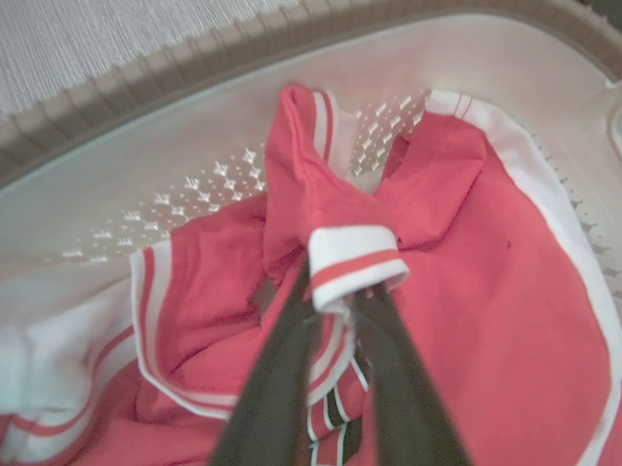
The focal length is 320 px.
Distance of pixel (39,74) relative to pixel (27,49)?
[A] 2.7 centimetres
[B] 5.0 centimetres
A

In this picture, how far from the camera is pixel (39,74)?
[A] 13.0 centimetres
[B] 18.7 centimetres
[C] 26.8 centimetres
C

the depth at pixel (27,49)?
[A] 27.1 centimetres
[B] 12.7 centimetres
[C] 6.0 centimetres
A

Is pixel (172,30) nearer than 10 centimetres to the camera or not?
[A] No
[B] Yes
A

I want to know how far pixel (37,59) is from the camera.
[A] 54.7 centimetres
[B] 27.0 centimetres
B

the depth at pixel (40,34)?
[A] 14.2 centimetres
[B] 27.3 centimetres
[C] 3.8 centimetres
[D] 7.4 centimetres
B

